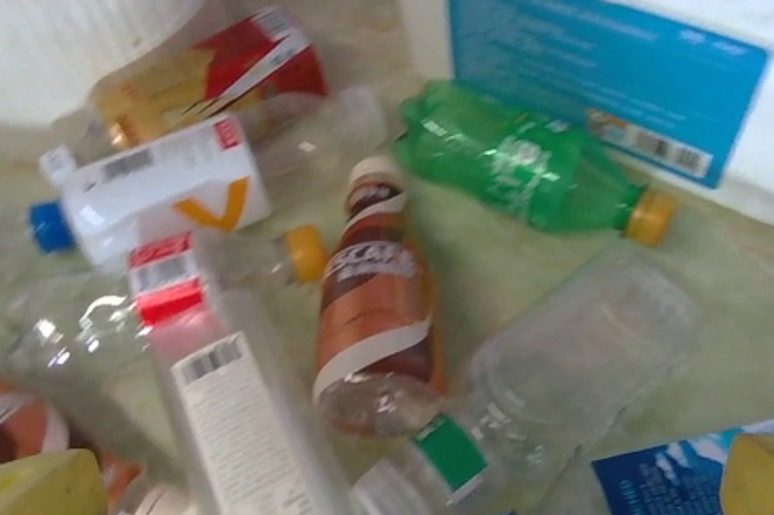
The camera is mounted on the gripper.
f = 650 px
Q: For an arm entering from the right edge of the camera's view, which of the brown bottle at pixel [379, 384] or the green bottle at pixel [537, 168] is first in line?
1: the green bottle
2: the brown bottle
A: 1: the green bottle
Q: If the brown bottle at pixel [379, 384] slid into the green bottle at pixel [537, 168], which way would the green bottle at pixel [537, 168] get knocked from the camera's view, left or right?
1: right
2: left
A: 1: right
